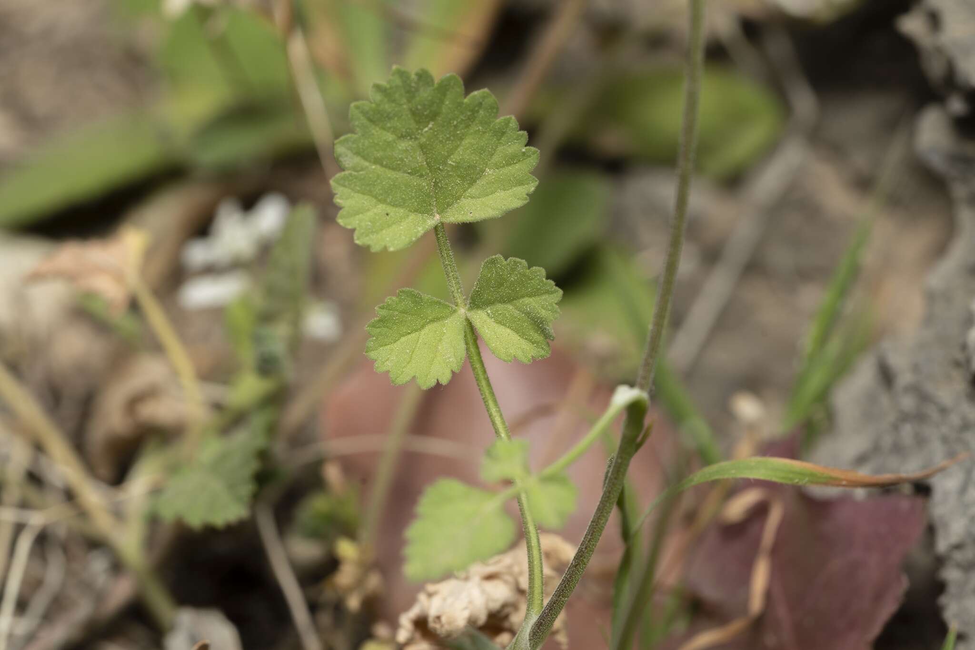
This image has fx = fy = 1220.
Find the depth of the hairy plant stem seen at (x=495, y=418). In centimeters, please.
11.6 cm
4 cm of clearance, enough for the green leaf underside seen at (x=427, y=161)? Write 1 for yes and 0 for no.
1
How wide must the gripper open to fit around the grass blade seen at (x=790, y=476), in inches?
0.1 in
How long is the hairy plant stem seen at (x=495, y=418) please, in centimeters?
3.8 cm
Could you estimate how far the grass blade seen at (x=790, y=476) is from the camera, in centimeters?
11.6 cm
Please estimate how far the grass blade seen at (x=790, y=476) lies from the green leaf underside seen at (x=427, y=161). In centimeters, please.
4.6 cm
